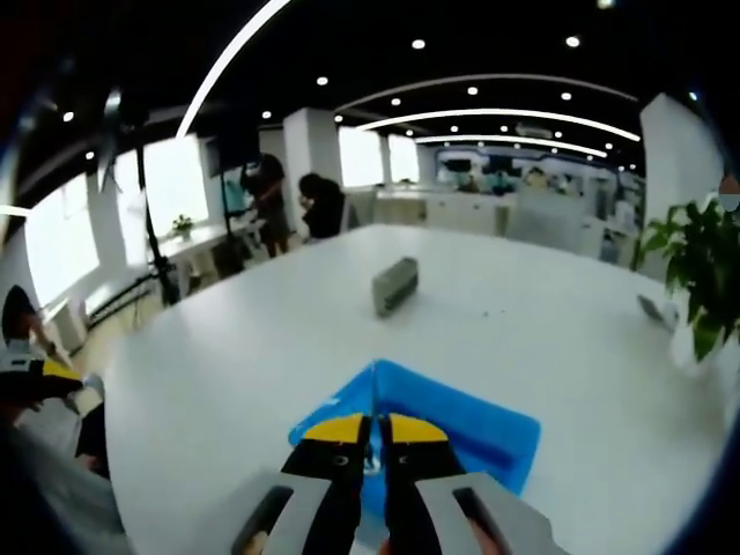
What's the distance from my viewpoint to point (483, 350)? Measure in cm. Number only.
30.9

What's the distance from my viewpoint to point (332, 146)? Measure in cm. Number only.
372.4

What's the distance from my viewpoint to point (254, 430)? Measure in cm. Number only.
21.5

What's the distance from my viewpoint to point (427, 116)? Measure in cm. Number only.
404.0

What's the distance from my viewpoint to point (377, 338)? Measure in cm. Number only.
35.9

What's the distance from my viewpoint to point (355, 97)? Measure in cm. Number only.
329.4

